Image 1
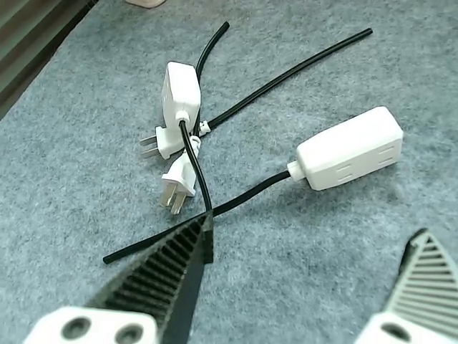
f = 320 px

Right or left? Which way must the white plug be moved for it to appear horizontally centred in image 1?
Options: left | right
left
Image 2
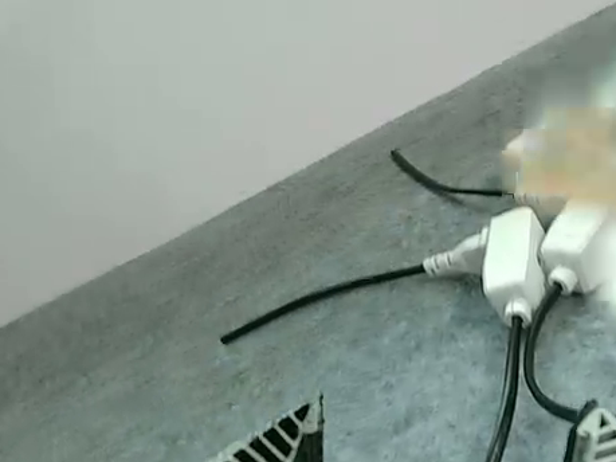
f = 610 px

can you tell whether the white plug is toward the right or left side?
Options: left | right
right
